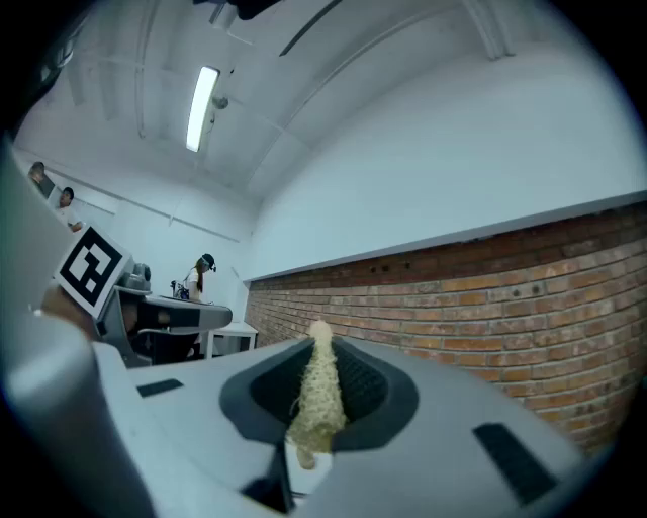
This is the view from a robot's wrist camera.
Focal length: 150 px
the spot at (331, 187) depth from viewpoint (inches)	45
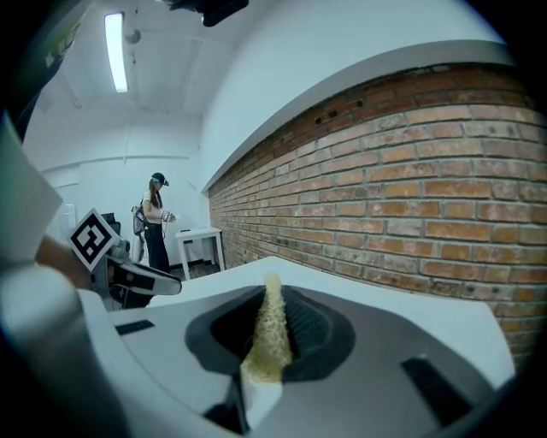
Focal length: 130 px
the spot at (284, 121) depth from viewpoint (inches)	22
